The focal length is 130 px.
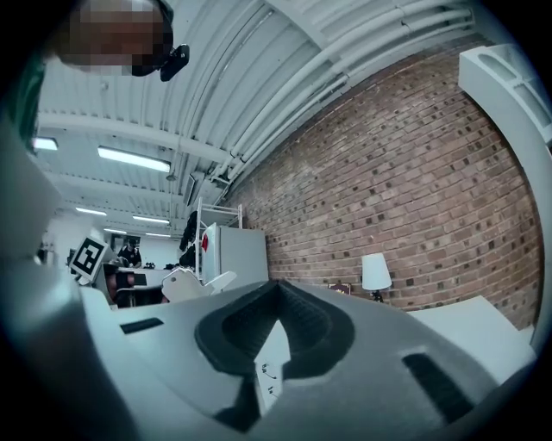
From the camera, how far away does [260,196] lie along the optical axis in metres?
1.704

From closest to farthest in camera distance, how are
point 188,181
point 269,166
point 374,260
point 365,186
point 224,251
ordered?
1. point 374,260
2. point 365,186
3. point 224,251
4. point 269,166
5. point 188,181

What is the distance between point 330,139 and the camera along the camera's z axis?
0.987 meters

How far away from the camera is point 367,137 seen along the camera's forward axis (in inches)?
29.40

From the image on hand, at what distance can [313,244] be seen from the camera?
1.014 metres

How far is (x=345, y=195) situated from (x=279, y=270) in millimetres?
915

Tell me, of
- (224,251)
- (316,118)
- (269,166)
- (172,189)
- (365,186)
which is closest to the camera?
(365,186)

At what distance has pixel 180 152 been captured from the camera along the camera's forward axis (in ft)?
5.797

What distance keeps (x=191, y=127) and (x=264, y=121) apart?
41.60 inches

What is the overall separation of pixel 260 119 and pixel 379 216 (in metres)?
1.370

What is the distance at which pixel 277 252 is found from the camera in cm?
131.4

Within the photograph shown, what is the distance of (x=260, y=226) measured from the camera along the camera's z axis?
5.234 ft

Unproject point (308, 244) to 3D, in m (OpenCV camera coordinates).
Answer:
(0.258, 0.224, 1.051)

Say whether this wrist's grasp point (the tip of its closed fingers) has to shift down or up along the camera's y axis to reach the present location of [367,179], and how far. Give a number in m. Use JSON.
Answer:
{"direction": "up", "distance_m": 0.304}

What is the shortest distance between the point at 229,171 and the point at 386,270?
2.259m

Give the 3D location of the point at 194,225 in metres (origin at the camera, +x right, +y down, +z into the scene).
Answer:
(-1.057, 0.103, 1.502)

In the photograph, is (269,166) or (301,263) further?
(269,166)

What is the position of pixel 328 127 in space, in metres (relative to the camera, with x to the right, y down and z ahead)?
(0.469, -0.833, 1.015)

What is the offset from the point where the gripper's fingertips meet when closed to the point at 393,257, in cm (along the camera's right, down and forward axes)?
(67.6, 17.7, 47.7)

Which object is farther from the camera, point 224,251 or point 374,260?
point 224,251

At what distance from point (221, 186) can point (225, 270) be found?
179.0cm

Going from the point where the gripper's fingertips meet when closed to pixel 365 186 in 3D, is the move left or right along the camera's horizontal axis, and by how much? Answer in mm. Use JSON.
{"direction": "right", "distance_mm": 593}

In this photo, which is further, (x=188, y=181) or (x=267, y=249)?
(x=188, y=181)

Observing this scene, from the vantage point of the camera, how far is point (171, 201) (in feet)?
9.490

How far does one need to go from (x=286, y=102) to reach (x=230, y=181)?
1.476m

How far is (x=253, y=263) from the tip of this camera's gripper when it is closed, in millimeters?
1172

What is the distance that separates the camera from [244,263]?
1132mm
